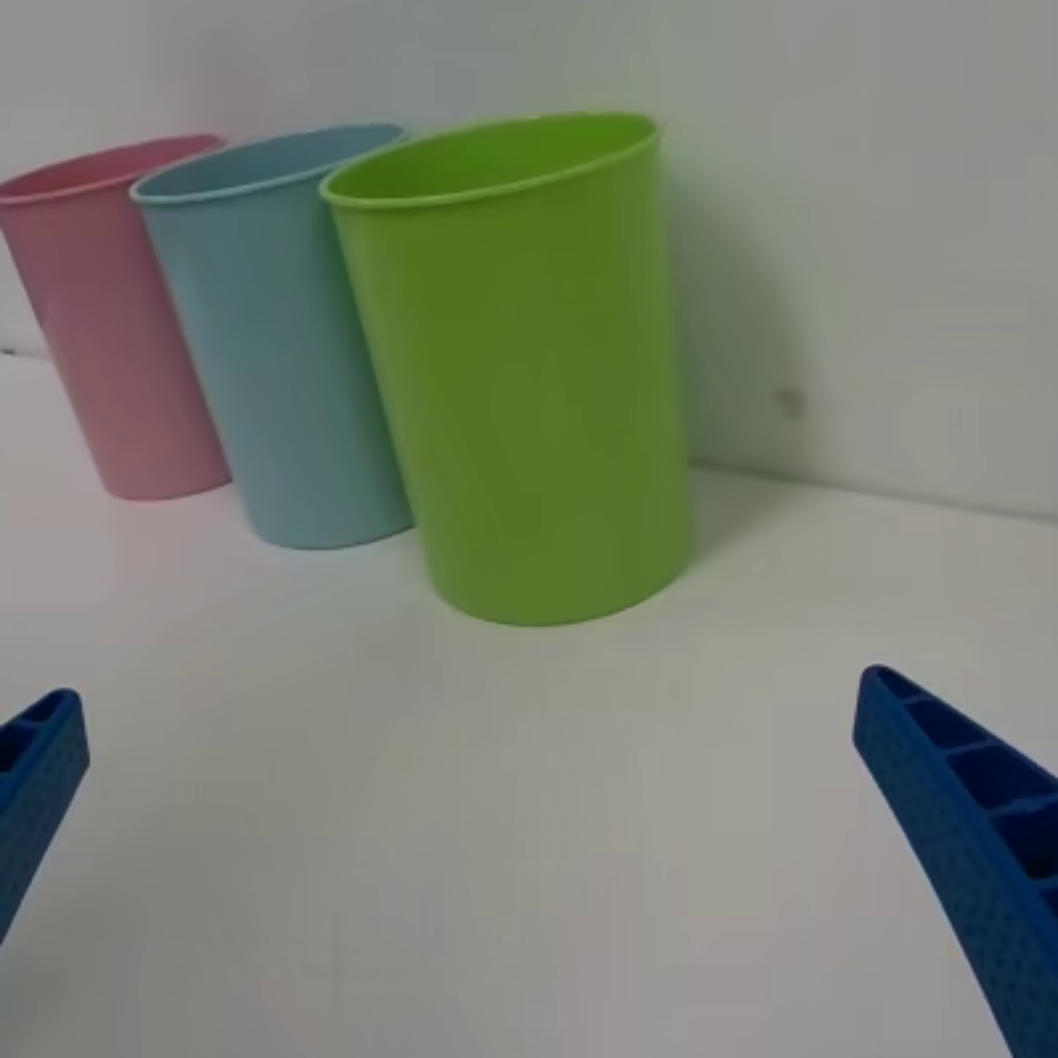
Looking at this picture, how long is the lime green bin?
About 0.270 meters.

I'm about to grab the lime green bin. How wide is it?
About 0.145 meters.

